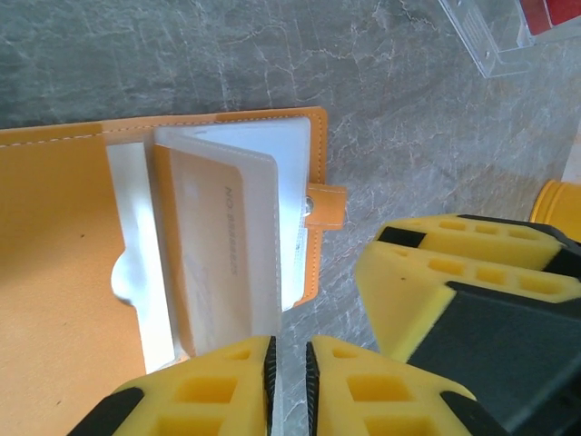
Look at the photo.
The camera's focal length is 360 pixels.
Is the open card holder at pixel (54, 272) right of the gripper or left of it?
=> Left
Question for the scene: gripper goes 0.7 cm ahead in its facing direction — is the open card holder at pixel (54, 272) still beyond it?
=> Yes
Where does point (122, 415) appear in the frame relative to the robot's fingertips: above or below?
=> Below
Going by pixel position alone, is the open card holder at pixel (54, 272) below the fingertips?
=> No
